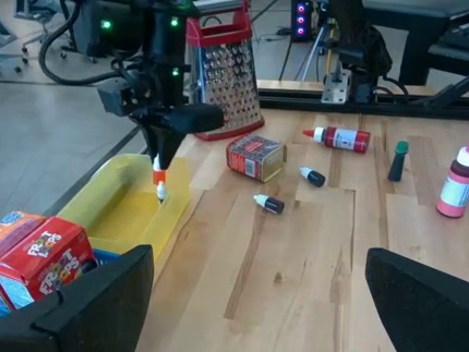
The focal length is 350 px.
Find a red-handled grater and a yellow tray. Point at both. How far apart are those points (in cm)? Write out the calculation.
Red-handled grater: pixel (224, 81), depth ≈ 58.0 cm
Yellow tray: pixel (115, 207), depth ≈ 48.9 cm
Gap across the image ≈ 25.5 cm
Depth gap = 58.0 − 48.9 = 9.1 cm
Straight-line distance = √(gap across the image² + depth gap²) = √(25.5² + 9.1²) = 27.1 cm
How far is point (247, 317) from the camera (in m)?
0.350
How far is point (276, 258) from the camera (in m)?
0.397
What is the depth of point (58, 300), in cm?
7.0
